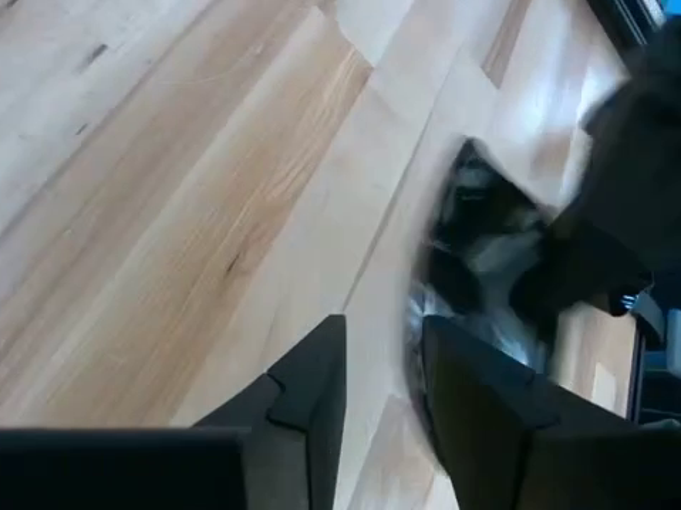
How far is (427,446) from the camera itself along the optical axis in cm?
22.8

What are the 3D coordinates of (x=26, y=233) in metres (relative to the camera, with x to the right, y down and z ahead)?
(-0.099, -0.007, 0.144)

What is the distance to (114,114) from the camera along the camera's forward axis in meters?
0.17

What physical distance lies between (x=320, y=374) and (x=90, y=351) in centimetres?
10.9

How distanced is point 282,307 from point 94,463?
15.8 centimetres

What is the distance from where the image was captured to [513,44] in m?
0.35

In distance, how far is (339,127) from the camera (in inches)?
9.02

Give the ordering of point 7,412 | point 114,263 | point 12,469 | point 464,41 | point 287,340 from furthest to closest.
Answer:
point 464,41
point 287,340
point 114,263
point 7,412
point 12,469

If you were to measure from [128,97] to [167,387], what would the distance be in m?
0.11

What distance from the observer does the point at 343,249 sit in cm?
21.8

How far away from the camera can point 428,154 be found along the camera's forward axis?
26.7 cm

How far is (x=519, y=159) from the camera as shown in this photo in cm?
32.5

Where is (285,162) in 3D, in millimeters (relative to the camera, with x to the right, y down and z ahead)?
(-25, -41, 207)

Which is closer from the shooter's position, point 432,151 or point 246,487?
point 246,487

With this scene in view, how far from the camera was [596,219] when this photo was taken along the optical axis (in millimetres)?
156

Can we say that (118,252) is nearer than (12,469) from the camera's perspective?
No

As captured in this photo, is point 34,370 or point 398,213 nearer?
point 34,370

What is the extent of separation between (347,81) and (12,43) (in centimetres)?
14.3

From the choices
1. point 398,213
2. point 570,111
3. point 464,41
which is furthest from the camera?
point 570,111

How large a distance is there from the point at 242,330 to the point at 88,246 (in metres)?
0.06

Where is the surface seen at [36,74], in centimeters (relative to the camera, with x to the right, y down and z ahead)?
(-10.1, -6.0, 15.4)

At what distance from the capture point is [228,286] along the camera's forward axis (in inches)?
7.12

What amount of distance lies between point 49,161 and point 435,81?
216 mm
